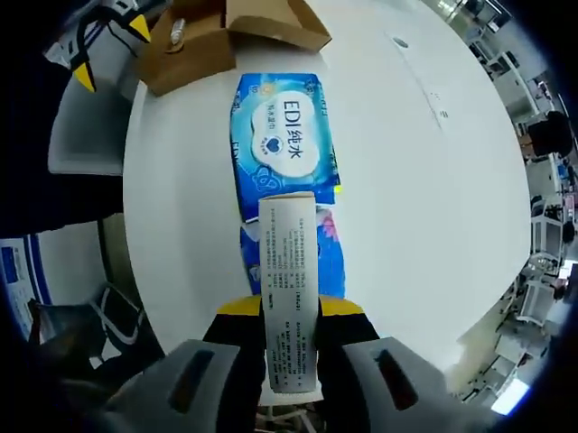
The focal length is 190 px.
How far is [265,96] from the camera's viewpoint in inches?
7.85

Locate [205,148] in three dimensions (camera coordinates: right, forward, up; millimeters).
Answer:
(-115, 231, 89)

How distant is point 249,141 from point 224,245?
0.130 metres

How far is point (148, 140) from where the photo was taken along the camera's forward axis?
23.1 centimetres

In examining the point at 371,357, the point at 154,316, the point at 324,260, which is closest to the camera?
the point at 371,357

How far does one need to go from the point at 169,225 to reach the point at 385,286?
12.24 inches

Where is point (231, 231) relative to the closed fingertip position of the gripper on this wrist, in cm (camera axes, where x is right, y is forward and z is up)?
(-8.3, 9.9, 3.3)

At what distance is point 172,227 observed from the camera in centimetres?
22.5

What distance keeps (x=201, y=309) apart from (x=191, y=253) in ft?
0.269

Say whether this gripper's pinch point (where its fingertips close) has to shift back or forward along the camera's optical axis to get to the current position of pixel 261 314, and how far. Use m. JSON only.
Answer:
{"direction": "back", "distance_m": 0.043}

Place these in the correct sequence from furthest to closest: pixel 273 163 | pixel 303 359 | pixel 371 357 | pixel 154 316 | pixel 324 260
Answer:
pixel 154 316, pixel 273 163, pixel 324 260, pixel 303 359, pixel 371 357

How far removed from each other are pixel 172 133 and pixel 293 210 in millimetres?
258

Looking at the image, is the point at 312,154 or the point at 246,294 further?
the point at 246,294

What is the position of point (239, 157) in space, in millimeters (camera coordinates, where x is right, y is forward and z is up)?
(-55, 198, 61)

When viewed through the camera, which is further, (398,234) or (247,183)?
(398,234)

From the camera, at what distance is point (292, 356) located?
8.1 centimetres

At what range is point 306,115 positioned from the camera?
19.8 centimetres

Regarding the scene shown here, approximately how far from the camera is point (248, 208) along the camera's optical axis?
195 millimetres

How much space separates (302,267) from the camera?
0.088 m

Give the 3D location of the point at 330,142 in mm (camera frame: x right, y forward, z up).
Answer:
(46, 198, 79)

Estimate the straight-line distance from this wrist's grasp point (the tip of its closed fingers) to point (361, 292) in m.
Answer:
0.140

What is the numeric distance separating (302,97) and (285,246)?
0.625ft

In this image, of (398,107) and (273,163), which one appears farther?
(398,107)

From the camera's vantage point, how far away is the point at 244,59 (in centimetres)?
23.9

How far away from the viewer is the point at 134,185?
227 mm

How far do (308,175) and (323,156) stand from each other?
28mm

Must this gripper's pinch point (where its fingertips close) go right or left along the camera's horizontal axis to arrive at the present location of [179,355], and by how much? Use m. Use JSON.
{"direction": "left", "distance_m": 0.050}
